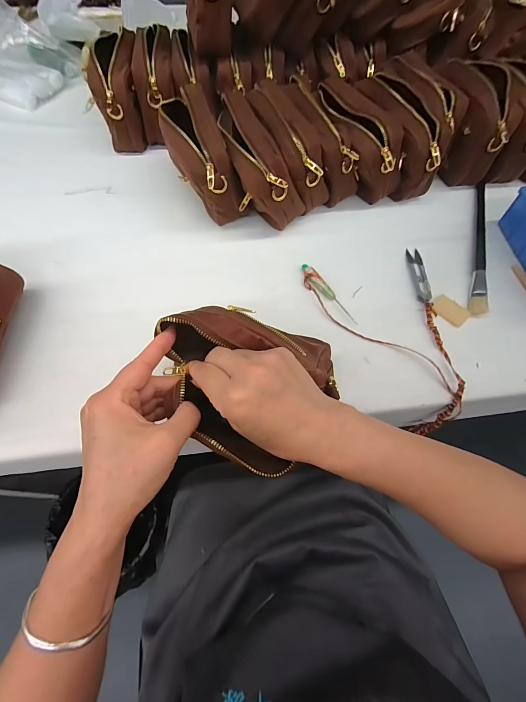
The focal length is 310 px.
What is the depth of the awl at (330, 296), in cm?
42.4
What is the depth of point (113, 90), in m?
0.50
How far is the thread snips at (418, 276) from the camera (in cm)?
44.6
